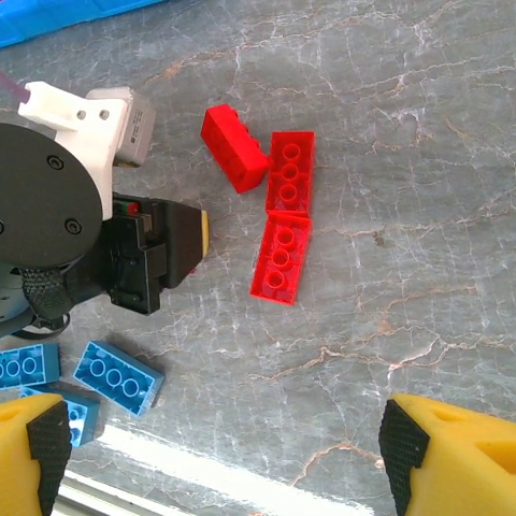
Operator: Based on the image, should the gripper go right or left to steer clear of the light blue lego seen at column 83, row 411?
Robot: Right
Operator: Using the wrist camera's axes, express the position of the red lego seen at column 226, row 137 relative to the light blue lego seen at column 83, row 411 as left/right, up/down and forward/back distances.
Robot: Right 11.3 cm, then up 21.3 cm, then back 1.2 cm
